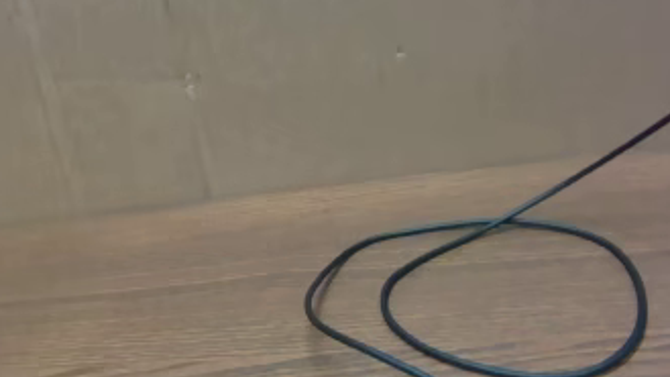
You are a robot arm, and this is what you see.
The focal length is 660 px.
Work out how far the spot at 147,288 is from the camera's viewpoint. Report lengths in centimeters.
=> I'd say 50.9 centimeters.
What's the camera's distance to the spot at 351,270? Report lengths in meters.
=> The camera is 0.498 meters from the spot at 351,270.
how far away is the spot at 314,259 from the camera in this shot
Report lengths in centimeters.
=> I'd say 51.7 centimeters.
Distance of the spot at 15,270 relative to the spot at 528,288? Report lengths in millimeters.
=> Approximately 434 millimeters.
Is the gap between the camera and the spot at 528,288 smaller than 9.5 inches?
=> no
